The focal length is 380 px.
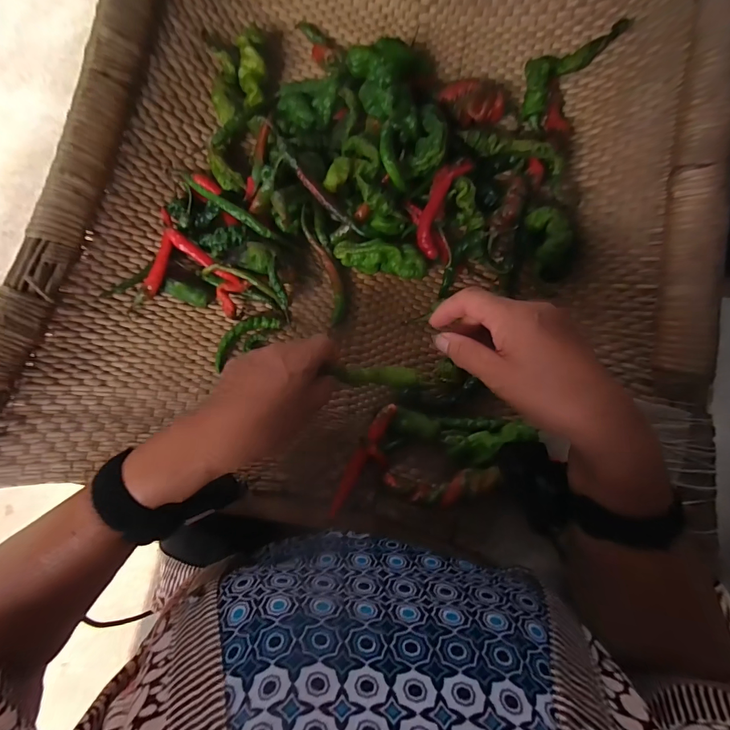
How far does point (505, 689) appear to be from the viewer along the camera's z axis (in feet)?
0.662

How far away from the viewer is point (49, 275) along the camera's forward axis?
34.4 centimetres

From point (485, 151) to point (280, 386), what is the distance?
1.093ft

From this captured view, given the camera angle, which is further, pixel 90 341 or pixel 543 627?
pixel 90 341

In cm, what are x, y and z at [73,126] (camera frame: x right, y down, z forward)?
(-26.8, -22.0, 33.8)

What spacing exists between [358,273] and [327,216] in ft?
0.224

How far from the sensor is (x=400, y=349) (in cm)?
40.3

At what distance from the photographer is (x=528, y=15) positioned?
411 mm

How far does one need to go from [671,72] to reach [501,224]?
203mm

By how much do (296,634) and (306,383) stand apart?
0.152m

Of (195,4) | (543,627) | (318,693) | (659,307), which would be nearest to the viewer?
(318,693)

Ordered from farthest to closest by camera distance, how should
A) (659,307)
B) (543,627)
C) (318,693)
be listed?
1. (659,307)
2. (543,627)
3. (318,693)

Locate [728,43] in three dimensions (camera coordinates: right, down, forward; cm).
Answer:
(30.3, -26.8, 31.5)

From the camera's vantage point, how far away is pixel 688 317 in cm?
32.6

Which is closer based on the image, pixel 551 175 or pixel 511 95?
pixel 551 175

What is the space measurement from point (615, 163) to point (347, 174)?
10.60 inches

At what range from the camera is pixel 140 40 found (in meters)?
0.357

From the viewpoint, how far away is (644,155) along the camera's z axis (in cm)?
36.5

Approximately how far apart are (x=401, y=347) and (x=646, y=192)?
27.2 cm

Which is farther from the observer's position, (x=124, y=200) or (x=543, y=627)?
(x=124, y=200)

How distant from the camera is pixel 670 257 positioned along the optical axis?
336 mm

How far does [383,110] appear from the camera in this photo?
1.187 feet

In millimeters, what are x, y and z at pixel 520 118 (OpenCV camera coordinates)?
(171, -272, 414)
